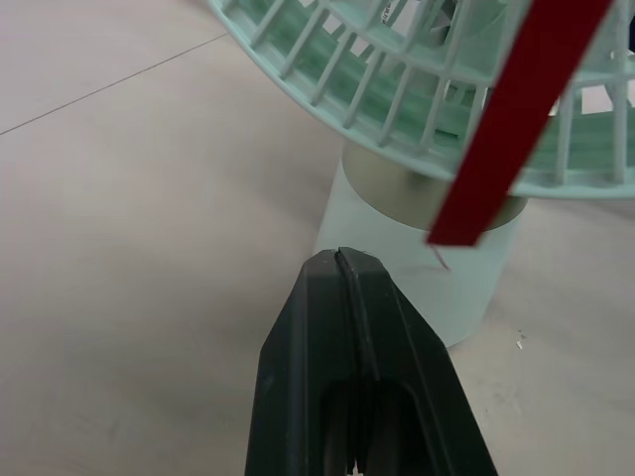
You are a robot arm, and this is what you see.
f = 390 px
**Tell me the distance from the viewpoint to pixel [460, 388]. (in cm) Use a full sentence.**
The z-distance from the camera to pixel [460, 388] is 6.1cm.

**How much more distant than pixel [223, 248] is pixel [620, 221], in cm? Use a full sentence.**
The distance from the camera to pixel [620, 221] exceeds that to pixel [223, 248] by 8.6cm.

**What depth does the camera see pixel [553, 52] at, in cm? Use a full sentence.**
Pixel [553, 52] is at a depth of 7.6cm.

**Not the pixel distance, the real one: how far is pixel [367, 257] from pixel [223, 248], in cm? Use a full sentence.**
Measured in 3D, the distance from pixel [367, 257] to pixel [223, 248] is 12.0cm.

